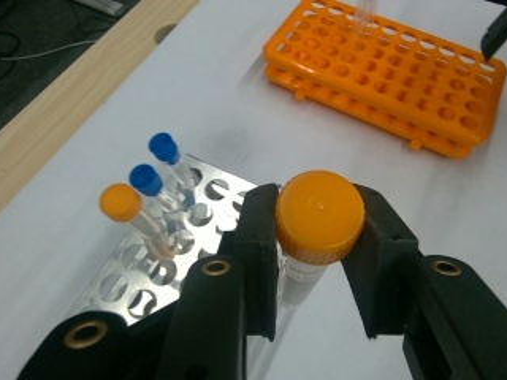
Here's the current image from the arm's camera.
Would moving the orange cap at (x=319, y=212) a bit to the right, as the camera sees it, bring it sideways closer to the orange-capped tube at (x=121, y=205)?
No.
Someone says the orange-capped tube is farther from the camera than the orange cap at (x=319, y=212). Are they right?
Yes.
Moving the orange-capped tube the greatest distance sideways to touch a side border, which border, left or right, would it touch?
Right.
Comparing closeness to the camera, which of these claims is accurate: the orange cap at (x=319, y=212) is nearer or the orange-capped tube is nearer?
The orange cap is nearer.
